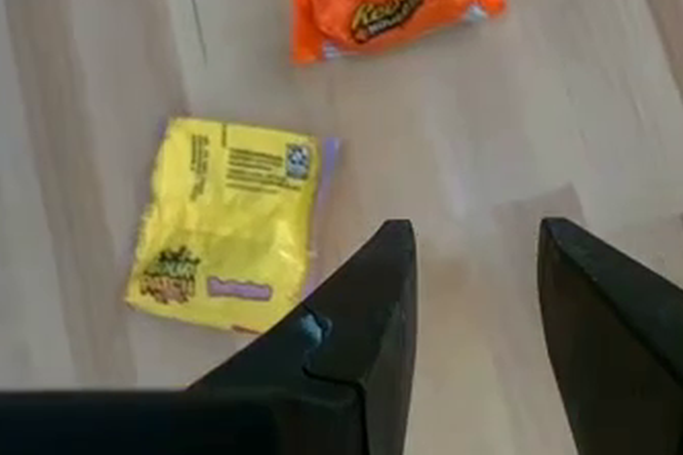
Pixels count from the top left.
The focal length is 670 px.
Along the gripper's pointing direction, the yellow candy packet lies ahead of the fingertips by 133 mm.
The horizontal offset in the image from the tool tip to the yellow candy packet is 82 mm left.
